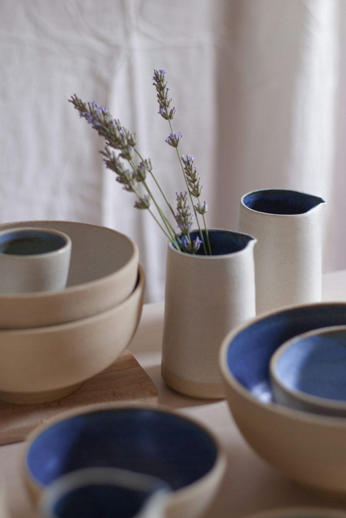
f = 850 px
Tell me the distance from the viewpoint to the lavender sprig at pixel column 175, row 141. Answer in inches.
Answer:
32 in.
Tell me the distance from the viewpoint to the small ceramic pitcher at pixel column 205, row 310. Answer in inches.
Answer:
30 in.
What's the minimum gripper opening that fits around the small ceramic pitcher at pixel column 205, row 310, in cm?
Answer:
8 cm.
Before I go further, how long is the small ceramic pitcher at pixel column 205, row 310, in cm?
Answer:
15 cm.
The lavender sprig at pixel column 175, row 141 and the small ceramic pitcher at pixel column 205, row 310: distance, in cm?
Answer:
16 cm.
